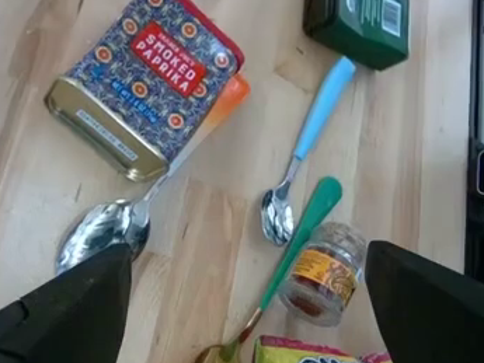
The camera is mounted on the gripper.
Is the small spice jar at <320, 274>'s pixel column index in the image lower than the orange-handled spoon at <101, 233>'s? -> no
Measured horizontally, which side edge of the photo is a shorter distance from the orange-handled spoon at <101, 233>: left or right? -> left
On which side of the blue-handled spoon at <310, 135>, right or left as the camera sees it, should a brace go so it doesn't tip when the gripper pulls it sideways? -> left
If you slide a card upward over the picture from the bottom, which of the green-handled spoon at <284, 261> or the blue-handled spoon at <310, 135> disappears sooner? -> the green-handled spoon
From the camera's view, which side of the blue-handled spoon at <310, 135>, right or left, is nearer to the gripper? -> left
